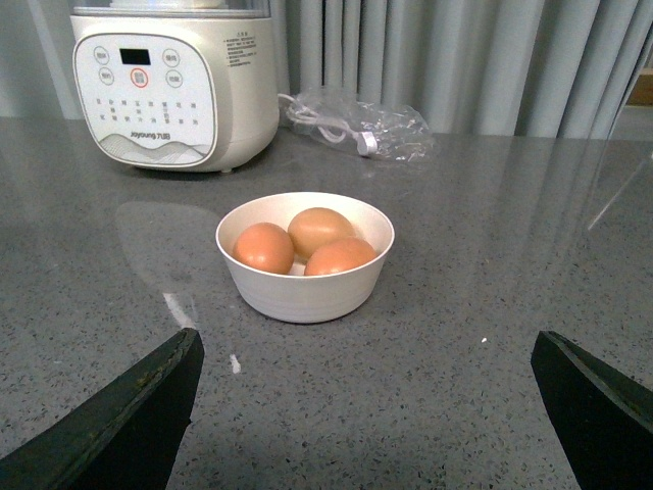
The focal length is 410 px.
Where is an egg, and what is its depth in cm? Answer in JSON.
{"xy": [263, 247], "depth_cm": 26.8}
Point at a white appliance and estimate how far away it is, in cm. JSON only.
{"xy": [176, 79], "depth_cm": 40.0}
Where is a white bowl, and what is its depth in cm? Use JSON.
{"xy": [296, 298], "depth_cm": 23.9}
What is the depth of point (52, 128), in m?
0.68
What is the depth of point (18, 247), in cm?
34.2
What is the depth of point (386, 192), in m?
0.46
